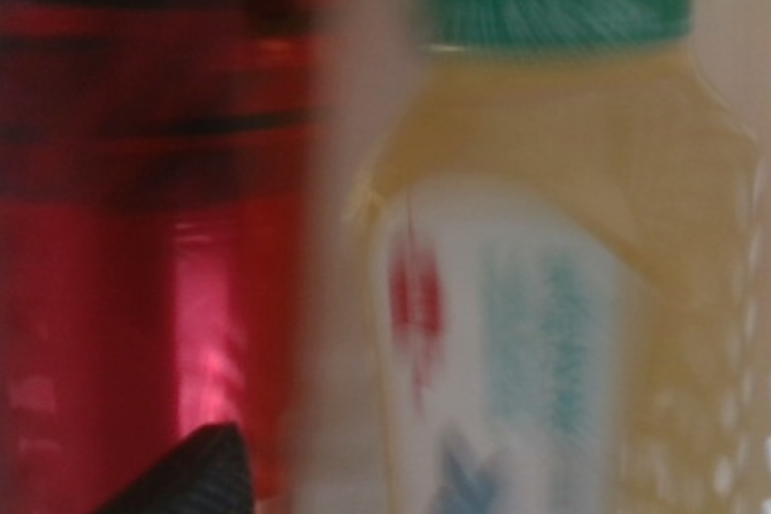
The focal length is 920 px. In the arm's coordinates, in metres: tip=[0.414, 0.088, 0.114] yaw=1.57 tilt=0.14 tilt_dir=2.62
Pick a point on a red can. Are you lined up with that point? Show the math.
Red can: at (142, 189)
Going straight down, the gripper lands at: (502, 319)
Offset right in the image ~ -0.071 m
Offset up in the image ~ 0.029 m
Image right, in the arm's axes = (cos(yaw), sin(yaw)) = (cos(1.57), sin(1.57)) = (0.001, 1.000)
Image up, in the arm's axes = (-sin(yaw), cos(yaw)) = (-1.000, 0.001)
Move = offset right * image right + offset up * image up = -0.071 * (0.001, 1.000) + 0.029 * (-1.000, 0.001) = (-0.029, -0.071) m
New position = tip + move = (0.414, 0.088) + (-0.029, -0.071) = (0.385, 0.017) m
Distance to move = sqrt((-0.029)**2 + (-0.071)**2) = 0.077 m
Lined up (within 0.02 m)? 0.077 >= 0.02, so no
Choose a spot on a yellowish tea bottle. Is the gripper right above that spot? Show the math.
Yellowish tea bottle: at (547, 249)
Going straight down, the gripper lands at: (502, 319)
Offset right in the image ~ 0.009 m
Offset up in the image ~ 0.014 m
Image right, in the arm's axes = (cos(yaw), sin(yaw)) = (cos(1.57), sin(1.57)) = (0.001, 1.000)
Image up, in the arm's axes = (-sin(yaw), cos(yaw)) = (-1.000, 0.001)
Move = offset right * image right + offset up * image up = 0.009 * (0.001, 1.000) + 0.014 * (-1.000, 0.001) = (-0.014, 0.009) m
New position = tip + move = (0.414, 0.088) + (-0.014, 0.009) = (0.400, 0.097) m
Distance to move = sqrt((-0.014)**2 + 0.009**2) = 0.017 m
Lined up (within 0.02 m)? 0.017 < 0.02, so yes
